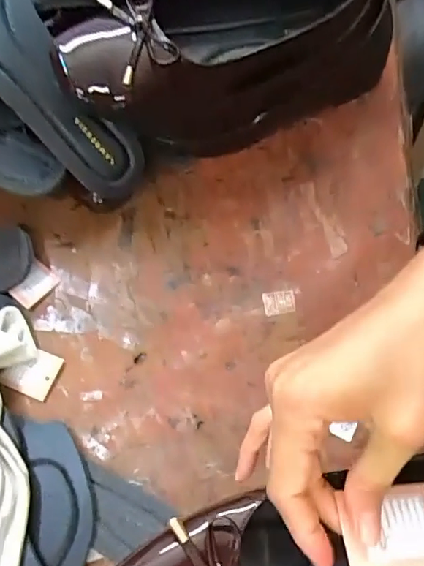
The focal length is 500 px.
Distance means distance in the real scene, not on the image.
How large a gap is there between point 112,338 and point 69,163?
0.453ft

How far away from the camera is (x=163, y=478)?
1.240 feet

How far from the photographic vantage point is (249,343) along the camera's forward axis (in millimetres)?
428

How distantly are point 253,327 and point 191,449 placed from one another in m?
0.12

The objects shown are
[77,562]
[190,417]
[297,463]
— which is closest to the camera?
[297,463]

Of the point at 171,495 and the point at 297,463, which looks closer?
the point at 297,463

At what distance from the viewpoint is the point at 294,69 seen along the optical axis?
1.539ft

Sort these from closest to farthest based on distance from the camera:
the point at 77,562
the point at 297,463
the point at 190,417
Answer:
the point at 297,463, the point at 77,562, the point at 190,417

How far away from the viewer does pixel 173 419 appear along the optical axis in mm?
401

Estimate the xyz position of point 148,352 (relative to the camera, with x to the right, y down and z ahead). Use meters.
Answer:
(-0.054, 0.063, 0.432)

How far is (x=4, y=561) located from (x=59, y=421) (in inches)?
4.68

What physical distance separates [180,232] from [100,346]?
0.13 m

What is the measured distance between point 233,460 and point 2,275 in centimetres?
26.3

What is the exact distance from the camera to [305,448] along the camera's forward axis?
0.19 m

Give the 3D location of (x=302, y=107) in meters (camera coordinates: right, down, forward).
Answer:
(0.083, -0.147, 0.511)

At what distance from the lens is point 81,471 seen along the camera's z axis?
384 mm

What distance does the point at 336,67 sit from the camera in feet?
1.61

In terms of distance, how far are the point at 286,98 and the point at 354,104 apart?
3.02 inches

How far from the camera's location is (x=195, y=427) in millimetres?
396

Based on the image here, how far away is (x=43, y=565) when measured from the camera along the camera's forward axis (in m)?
0.33

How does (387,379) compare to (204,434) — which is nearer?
(387,379)

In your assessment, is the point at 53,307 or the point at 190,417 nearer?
the point at 190,417

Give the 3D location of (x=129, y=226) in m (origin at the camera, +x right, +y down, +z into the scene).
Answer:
(-0.074, -0.042, 0.493)
